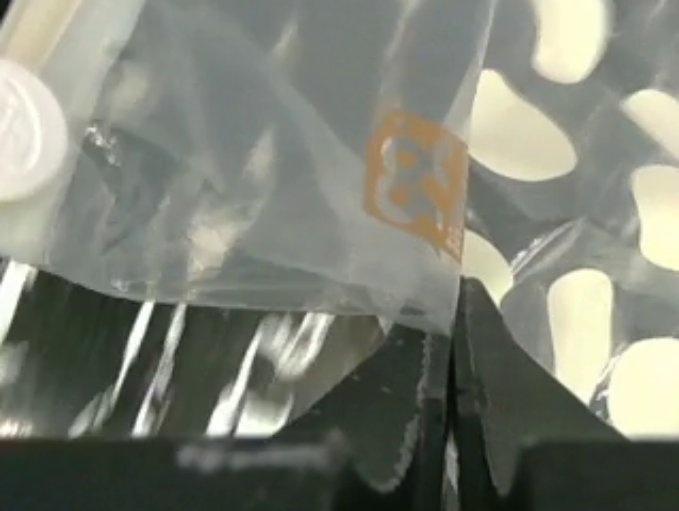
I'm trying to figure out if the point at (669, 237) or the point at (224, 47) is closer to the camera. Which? The point at (224, 47)
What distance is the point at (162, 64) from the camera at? ~234 mm
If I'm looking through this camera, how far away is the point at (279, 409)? ~270 mm
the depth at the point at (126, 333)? ~251 mm
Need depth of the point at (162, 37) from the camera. ~234 mm
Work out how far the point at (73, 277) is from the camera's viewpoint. ~239 mm
